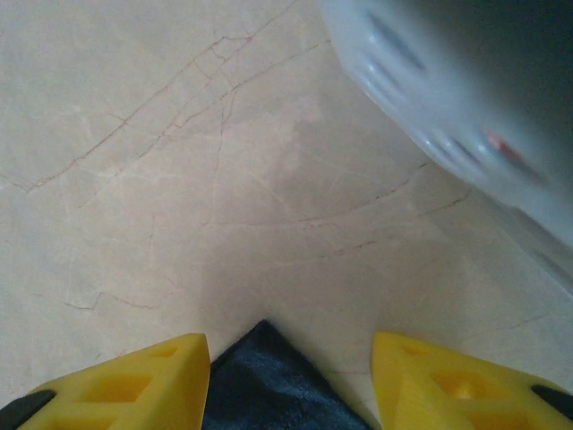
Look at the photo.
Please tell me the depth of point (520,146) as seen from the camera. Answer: 7.2cm
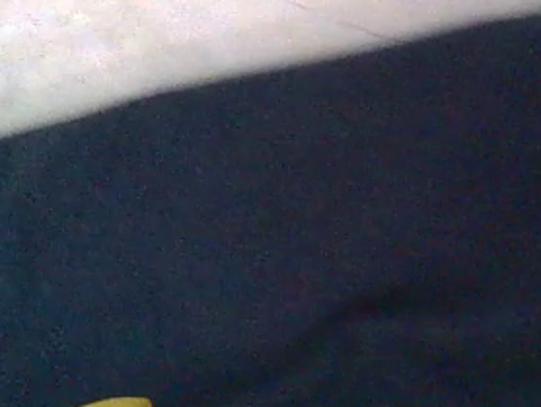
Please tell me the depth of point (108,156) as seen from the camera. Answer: 14.8cm
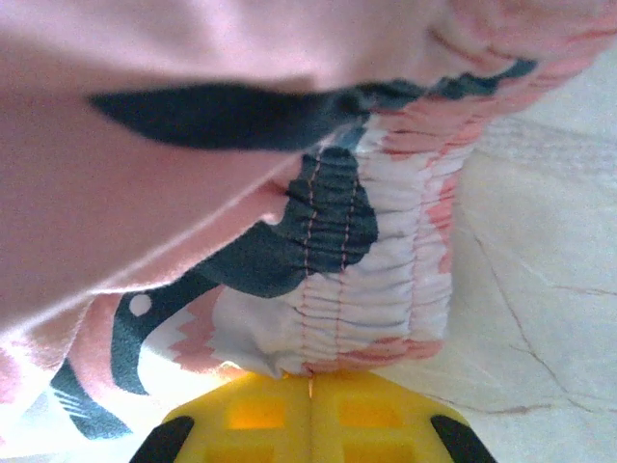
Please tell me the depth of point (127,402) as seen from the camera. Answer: 9.5cm
